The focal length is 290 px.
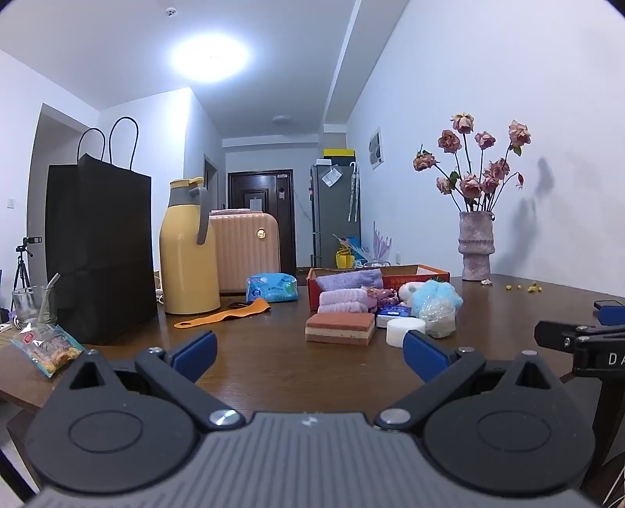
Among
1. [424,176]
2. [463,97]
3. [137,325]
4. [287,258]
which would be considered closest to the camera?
[137,325]

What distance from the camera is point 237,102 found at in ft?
10.95

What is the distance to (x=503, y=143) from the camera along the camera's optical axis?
912mm

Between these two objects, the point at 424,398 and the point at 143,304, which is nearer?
the point at 424,398

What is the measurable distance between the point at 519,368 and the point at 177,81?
359.0 centimetres

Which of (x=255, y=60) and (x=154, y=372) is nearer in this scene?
(x=154, y=372)

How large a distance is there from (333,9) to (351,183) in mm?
2070

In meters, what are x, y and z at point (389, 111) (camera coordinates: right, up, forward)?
(0.657, 1.263, 2.177)

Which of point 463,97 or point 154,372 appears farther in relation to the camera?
point 463,97

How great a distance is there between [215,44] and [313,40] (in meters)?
0.91

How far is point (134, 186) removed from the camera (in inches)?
20.77

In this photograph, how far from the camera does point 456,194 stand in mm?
1373

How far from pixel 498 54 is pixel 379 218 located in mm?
1994

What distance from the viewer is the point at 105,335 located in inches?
15.68

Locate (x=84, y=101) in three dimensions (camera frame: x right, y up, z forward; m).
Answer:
(-2.778, 1.947, 2.335)

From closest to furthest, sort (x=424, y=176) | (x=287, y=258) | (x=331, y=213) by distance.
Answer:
(x=424, y=176) → (x=331, y=213) → (x=287, y=258)

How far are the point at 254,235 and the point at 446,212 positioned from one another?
3.740 feet

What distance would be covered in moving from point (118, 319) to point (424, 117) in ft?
6.08

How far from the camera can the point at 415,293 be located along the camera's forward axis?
1.652 ft

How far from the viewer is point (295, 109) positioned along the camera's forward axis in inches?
146.27

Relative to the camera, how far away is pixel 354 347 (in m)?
0.41

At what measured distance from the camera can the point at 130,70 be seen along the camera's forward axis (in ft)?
6.90

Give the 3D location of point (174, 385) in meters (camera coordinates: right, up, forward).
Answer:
(-0.038, -0.035, 0.070)
